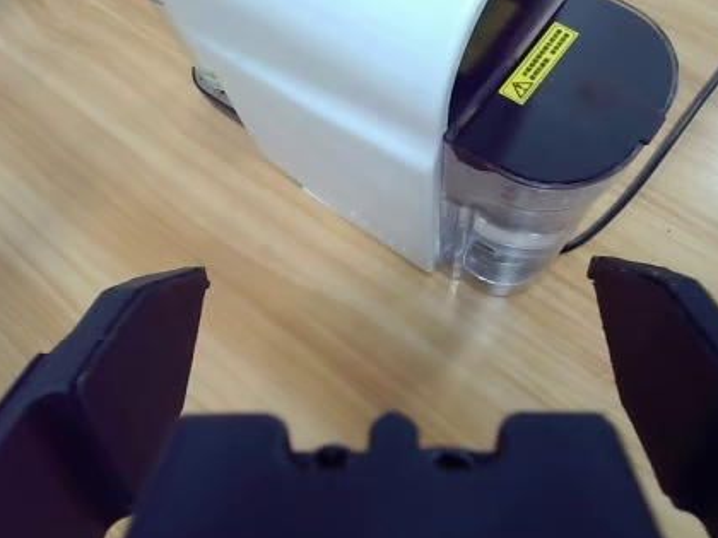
> Depth reading at the white coffee machine at (x=318, y=33)?
[1] 11.1 centimetres [2] 22.4 centimetres [3] 15.8 centimetres
[2] 22.4 centimetres
> Please report the distance between the lens and point (x=289, y=371).
[1] 15.2 centimetres [2] 36.4 centimetres [3] 23.5 centimetres
[2] 36.4 centimetres
> How far does the camera sit from point (x=141, y=35)?
[1] 30.0 centimetres [2] 18.3 centimetres [3] 81.1 centimetres [4] 49.3 centimetres
[4] 49.3 centimetres
> How far into the scene is point (x=529, y=335), counting from the camera?
[1] 35.1 centimetres [2] 151.7 centimetres [3] 57.2 centimetres [4] 93.1 centimetres
[1] 35.1 centimetres
> How far away from the viewer does point (x=419, y=200) sit?
[1] 13.2 centimetres [2] 118.8 centimetres [3] 57.1 centimetres [4] 27.4 centimetres
[4] 27.4 centimetres
